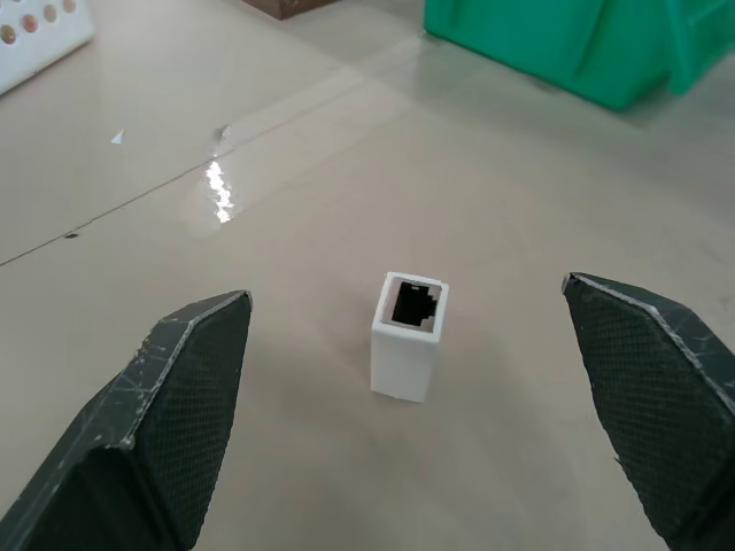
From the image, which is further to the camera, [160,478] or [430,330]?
[430,330]

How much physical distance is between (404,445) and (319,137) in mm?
151

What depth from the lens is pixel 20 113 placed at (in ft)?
0.737

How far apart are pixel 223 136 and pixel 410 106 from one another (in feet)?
0.308

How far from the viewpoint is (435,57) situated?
26.4 cm

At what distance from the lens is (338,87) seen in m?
0.243

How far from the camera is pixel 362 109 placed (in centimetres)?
22.9

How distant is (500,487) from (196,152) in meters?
0.182

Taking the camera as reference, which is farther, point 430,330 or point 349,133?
point 349,133

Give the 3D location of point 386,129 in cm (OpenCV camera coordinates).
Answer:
(0.9, -7.1, 21.8)

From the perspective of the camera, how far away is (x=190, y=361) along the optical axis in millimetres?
69

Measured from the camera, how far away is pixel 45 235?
17.0 centimetres

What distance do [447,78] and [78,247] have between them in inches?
7.78

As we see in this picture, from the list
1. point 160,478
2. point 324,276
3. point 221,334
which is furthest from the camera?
point 324,276

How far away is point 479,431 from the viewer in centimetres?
11.4

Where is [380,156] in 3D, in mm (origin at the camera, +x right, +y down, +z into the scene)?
(6, -54, 204)

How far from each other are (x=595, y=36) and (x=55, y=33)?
0.282 m

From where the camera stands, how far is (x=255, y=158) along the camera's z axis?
0.663ft

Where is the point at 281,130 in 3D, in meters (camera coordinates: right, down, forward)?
(-0.041, -0.070, 0.217)

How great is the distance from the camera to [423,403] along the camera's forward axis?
12.5 centimetres

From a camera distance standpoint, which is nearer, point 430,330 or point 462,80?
point 430,330

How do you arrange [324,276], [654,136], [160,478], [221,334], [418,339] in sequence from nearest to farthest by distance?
[160,478]
[221,334]
[418,339]
[324,276]
[654,136]

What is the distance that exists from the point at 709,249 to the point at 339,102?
0.175 meters
